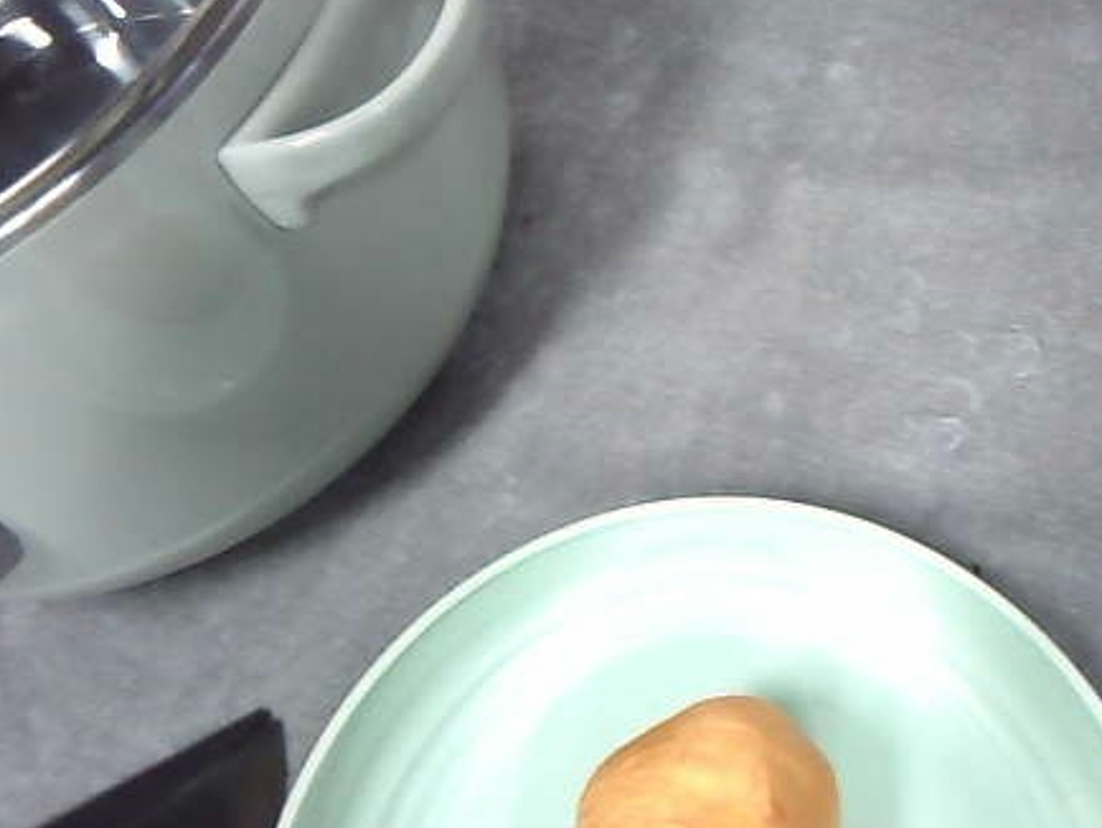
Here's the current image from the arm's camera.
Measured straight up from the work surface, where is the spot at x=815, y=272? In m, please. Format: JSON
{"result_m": 0.000}
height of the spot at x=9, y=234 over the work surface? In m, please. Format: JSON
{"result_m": 0.133}
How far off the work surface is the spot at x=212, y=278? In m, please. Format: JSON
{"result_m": 0.101}
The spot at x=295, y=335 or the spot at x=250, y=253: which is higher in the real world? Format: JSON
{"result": "spot at x=250, y=253"}
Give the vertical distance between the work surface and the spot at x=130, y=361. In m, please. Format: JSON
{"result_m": 0.097}
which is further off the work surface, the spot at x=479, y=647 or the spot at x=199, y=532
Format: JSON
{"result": "spot at x=199, y=532"}
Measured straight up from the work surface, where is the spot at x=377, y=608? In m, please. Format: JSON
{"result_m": 0.000}
